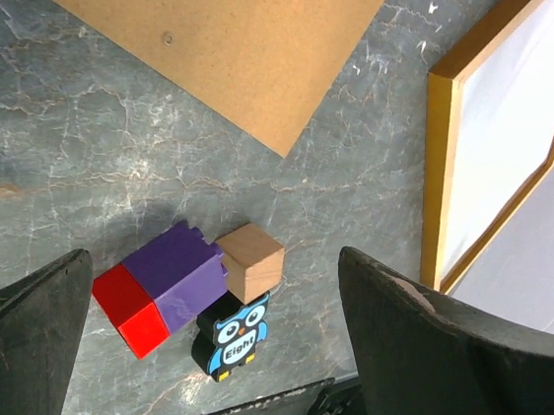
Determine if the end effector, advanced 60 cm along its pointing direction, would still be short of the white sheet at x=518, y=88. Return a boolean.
false

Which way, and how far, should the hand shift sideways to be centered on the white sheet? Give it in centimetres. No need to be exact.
right: 32 cm

